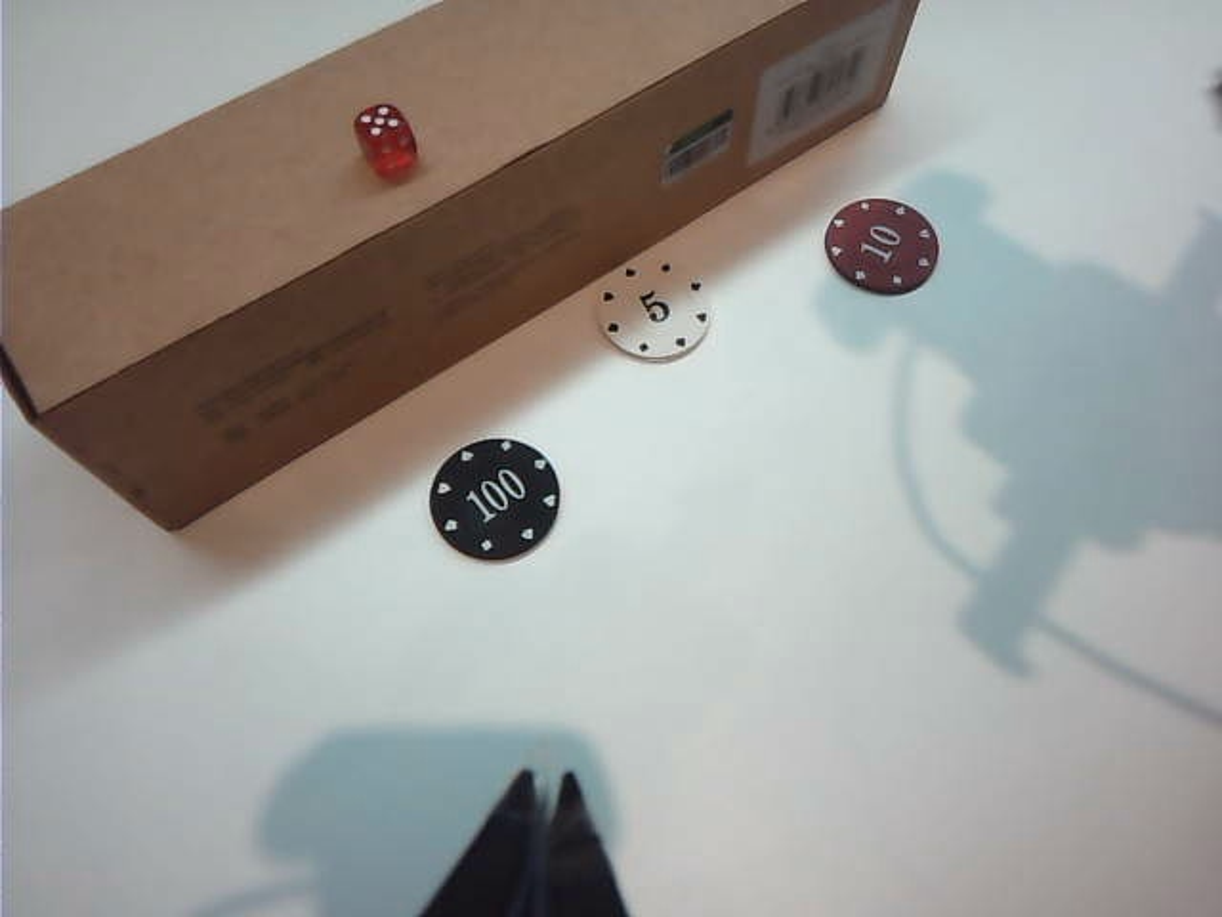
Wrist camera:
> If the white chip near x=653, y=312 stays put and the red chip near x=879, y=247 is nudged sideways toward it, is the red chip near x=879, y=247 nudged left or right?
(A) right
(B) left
B
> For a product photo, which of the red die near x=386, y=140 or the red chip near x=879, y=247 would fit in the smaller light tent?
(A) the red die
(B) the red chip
A
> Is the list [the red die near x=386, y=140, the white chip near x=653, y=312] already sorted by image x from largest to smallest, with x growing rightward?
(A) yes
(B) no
B
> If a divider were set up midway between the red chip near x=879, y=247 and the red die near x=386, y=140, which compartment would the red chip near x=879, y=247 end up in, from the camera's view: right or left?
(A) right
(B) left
A
